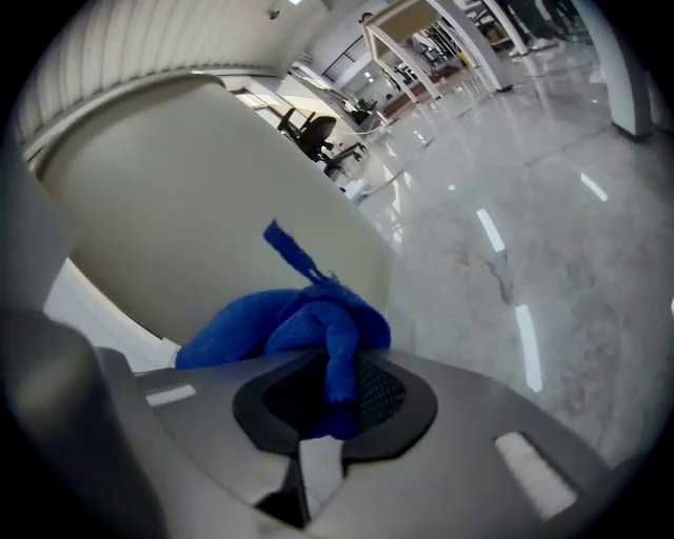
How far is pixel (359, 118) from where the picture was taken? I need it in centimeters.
Approximately 306.4 cm.
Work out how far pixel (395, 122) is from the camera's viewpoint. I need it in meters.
About 1.193 m.
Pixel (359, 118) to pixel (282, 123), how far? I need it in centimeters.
I get 351.6 cm.
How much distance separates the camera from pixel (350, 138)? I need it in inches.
Around 89.3 in.
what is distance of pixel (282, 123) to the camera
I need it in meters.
0.861 m from the camera.
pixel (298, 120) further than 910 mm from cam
yep
